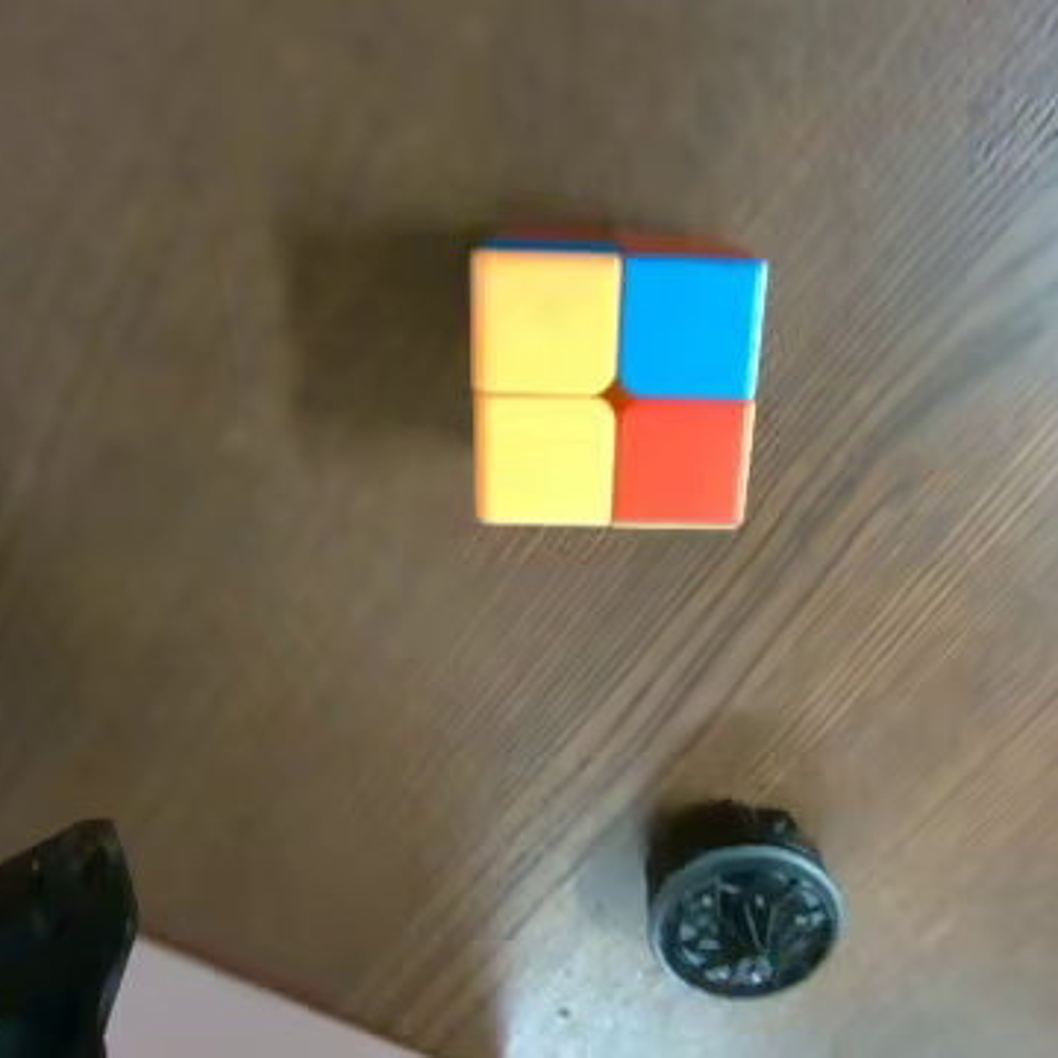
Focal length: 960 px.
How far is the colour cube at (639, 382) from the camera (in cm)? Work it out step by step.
Real size ≈ 4.9 cm
Edges: (474, 382), (753, 382)
Size in pixels = 753 - 474 = 279 px
Depth = focal length * real size / size in pixels = 960 * 4.9 / 279 = 16.9 cm
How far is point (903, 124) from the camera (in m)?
0.201
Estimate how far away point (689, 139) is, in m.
0.201
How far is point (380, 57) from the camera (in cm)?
19.4
